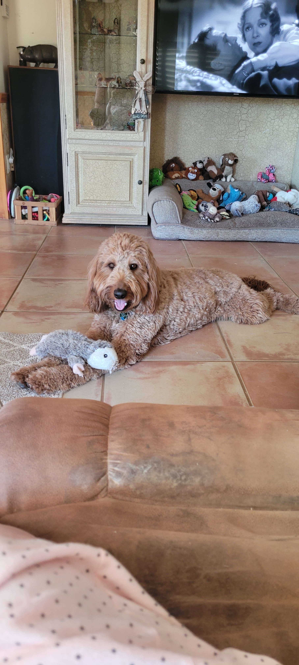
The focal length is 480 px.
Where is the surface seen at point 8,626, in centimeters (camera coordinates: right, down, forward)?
(-16, 32, 53)

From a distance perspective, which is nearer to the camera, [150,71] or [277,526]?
[277,526]

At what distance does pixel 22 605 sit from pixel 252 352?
1979 mm

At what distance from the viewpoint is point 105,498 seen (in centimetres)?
93

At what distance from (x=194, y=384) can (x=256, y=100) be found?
12.0ft

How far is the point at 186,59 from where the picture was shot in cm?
414

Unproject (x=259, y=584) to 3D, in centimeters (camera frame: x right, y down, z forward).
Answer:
(18, 42, 80)

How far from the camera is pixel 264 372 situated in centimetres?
224

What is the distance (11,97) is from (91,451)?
160 inches

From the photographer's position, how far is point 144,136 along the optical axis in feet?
13.3

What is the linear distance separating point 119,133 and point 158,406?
3466mm

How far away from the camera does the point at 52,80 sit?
410 cm

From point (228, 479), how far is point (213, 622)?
0.87 ft

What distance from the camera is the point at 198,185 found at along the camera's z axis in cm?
473

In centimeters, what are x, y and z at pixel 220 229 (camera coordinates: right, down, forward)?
(60, -88, 412)

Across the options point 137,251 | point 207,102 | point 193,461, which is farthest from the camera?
point 207,102

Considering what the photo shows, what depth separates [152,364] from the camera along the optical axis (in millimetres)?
2262

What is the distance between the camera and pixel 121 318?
88.1 inches

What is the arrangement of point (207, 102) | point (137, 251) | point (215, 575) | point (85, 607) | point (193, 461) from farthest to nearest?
point (207, 102) → point (137, 251) → point (193, 461) → point (215, 575) → point (85, 607)

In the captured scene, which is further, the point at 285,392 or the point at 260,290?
the point at 260,290

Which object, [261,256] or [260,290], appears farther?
[261,256]

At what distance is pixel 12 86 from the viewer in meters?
4.11

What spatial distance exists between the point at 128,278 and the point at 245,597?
1.43 meters
